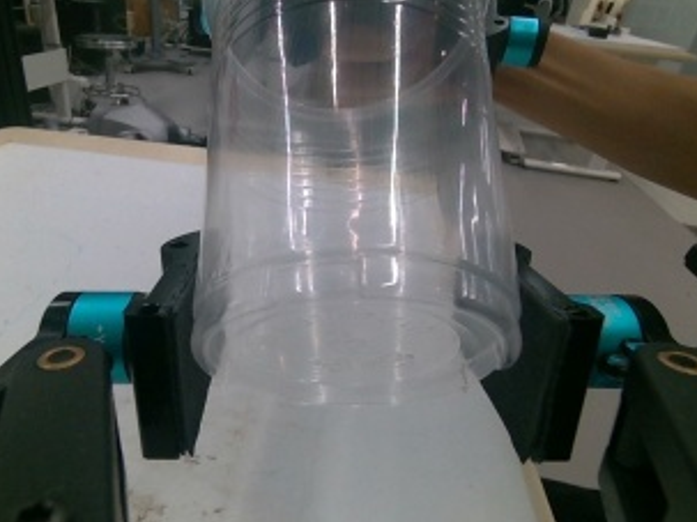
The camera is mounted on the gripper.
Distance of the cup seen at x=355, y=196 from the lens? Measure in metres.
Around 0.078 meters.

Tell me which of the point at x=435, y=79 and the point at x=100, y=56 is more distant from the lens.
Looks like the point at x=100, y=56.

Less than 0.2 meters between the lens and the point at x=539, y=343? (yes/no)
Yes

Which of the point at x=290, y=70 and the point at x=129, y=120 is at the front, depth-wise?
The point at x=290, y=70 is the nearer one.

